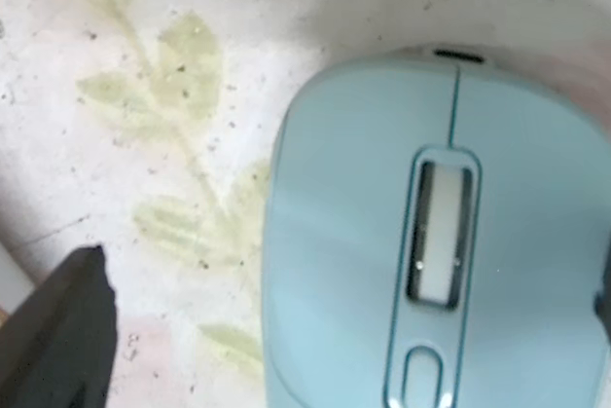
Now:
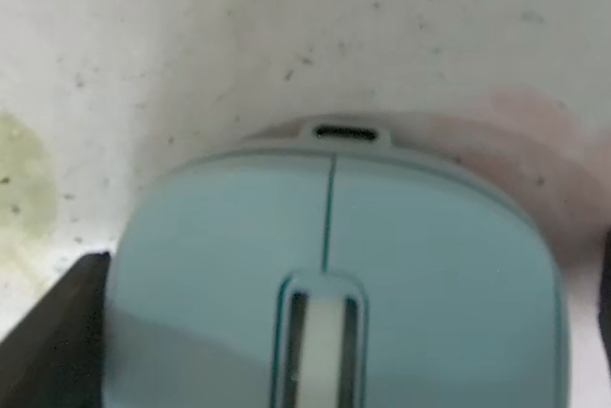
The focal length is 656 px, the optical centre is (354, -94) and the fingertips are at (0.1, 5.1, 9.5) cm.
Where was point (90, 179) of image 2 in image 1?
[251, 75]
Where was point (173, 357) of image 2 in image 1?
[326, 206]
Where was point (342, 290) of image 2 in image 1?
[462, 162]
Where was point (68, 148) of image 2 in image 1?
[237, 48]
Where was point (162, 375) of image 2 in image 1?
[317, 218]
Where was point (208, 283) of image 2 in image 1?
[354, 153]
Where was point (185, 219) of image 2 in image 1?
[338, 104]
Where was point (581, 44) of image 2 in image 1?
out of view
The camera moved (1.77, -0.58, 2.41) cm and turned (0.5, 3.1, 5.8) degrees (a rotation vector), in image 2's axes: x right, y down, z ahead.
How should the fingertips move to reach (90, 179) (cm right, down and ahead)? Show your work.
Same point in image 1: (251, 75)
Lens distortion: small
With the camera's turn undone = (251, 75) rotated by (-0.5, -3.1, -5.8) degrees = (232, 94)
Shift in x = 232 − 90 = 142 px
Pixels from centre = 232 − 354 = -122 px
Depth = (focal length × move right − pixels from centre × move ahead) ÷ shift = (656 × 1.77 − (-122) × 2.41) ÷ 142 = (1161.12 − (-294.02)) ÷ 142 = 1455.14 ÷ 142 = 10.2 cm
Right of the camera ≈ -4.1 cm
Down from the camera ≈ 4.0 cm
From the fingertips = (right, down, depth) − fingertips = (-4.1, 4.0, 10.2) − (0.1, 5.1, 9.5) = (-4.2, -1.1, 0.7) cm
Is that point where the fingertips would close? maybe
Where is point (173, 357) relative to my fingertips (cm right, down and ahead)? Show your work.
Same point in image 1: (326, 206)
Lens distortion: small
With the camera's turn undone = (326, 206) rotated by (-0.5, -3.1, -5.8) degrees = (321, 217)
Shift in x = 321 − 173 = 148 px
Pixels from centre = 321 − 354 = -33 px
Depth = (focal length × move right − pixels from centre × move ahead) ÷ shift = (656 × 1.77 − (-33) × 2.41) ÷ 148 = (1161.12 − (-79.53)) ÷ 148 = 1240.65 ÷ 148 = 8.4 cm
Right of the camera ≈ -2.3 cm
Down from the camera ≈ 5.4 cm
From the fingertips = (right, down, depth) − fingertips = (-2.3, 5.4, 8.4) − (0.1, 5.1, 9.5) = (-2.4, 0.3, -1.1) cm
Is that point where the fingertips would close? maybe
